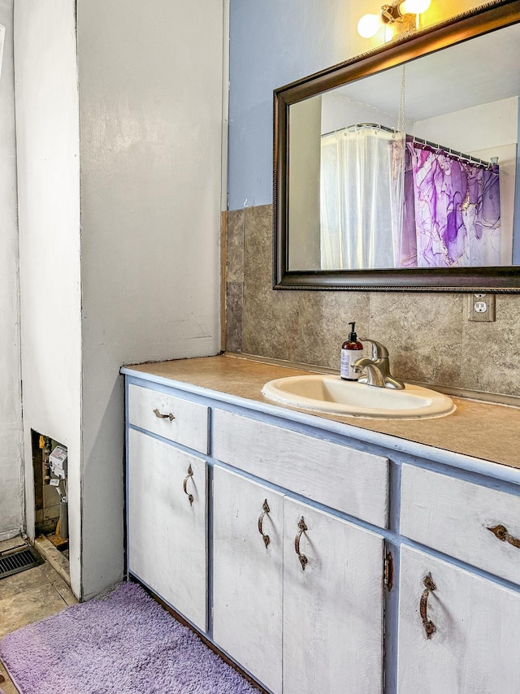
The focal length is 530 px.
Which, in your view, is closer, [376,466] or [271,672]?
[376,466]

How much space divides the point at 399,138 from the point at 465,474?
108 cm

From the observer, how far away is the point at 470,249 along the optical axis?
57.1 inches

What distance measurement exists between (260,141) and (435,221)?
0.91 metres

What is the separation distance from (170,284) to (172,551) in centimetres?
100

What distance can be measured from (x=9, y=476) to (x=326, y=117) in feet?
6.57

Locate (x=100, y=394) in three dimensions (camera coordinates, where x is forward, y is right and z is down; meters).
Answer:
(1.92, -0.58, 0.17)

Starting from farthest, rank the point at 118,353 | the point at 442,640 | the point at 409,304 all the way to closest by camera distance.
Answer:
the point at 118,353 > the point at 409,304 > the point at 442,640

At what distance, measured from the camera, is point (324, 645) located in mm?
1235

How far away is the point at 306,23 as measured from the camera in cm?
190

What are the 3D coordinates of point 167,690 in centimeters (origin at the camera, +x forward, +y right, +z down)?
(149, -26, 97)

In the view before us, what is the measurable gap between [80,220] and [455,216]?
4.03 ft

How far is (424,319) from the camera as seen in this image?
159 centimetres

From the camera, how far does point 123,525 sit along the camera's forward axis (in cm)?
201

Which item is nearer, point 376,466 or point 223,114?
point 376,466

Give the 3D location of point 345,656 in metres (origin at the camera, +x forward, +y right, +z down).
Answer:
(1.19, 0.19, 0.70)

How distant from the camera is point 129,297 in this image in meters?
1.99

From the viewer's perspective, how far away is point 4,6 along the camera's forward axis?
7.23 ft

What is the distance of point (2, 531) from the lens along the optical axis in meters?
2.36

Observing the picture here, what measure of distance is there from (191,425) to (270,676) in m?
0.71

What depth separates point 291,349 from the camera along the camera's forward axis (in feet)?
6.68

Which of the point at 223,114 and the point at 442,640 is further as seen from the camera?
the point at 223,114

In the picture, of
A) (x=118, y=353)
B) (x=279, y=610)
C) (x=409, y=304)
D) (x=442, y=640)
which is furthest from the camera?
(x=118, y=353)
